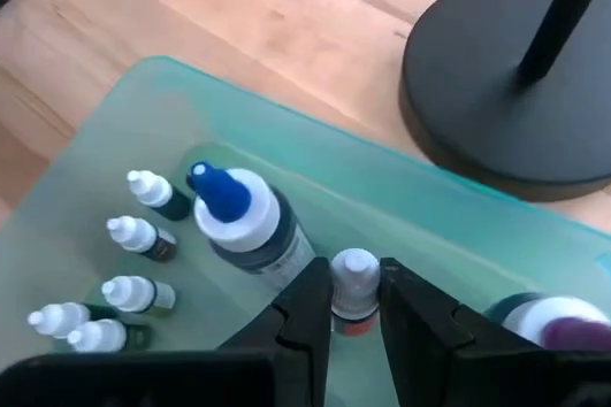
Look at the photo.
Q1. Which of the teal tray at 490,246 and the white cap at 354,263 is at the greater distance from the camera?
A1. the teal tray

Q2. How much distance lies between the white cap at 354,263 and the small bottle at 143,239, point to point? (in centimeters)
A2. 14.2 centimeters

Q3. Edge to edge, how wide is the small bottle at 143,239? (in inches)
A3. 0.7 inches

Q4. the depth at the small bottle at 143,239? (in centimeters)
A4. 19.6 centimeters

